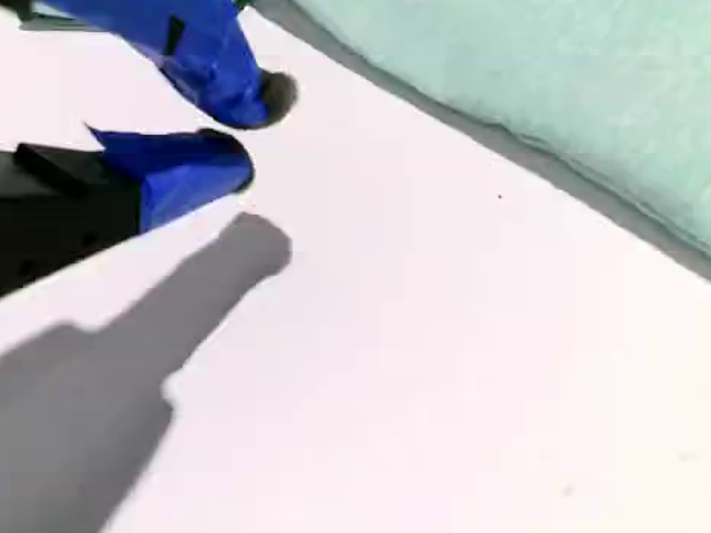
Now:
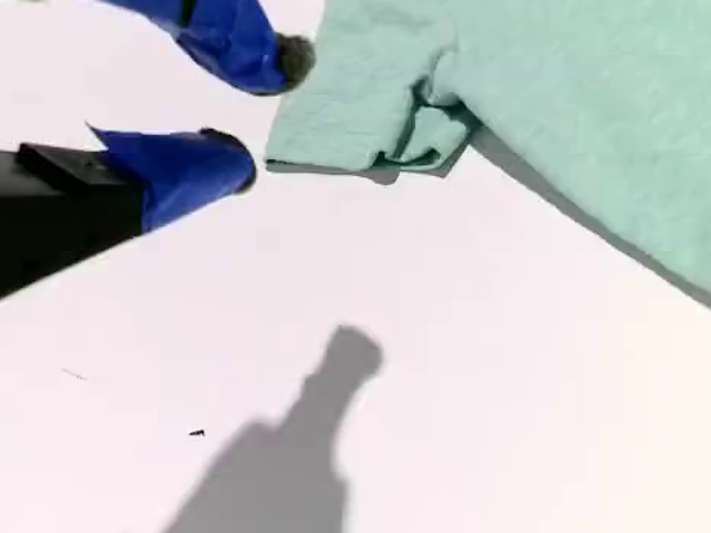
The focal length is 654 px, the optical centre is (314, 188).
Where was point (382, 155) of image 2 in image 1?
hidden
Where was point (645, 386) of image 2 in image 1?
[375, 183]
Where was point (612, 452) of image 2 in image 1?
[338, 228]
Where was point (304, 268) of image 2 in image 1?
[108, 115]
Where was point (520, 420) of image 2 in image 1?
[272, 213]
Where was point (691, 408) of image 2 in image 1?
[404, 194]
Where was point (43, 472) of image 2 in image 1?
out of view
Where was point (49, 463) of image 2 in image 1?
out of view
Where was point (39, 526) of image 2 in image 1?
out of view
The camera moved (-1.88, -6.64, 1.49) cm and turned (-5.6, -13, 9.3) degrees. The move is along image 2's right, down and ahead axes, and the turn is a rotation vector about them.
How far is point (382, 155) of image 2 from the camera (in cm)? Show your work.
In image 1: hidden, so can't triangulate
Estimated depth ≈ 20.0 cm
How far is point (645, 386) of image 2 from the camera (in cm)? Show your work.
In image 1: (375, 183)
Lens distortion: too large to triangulate
Estimated depth ≈ 13.7 cm
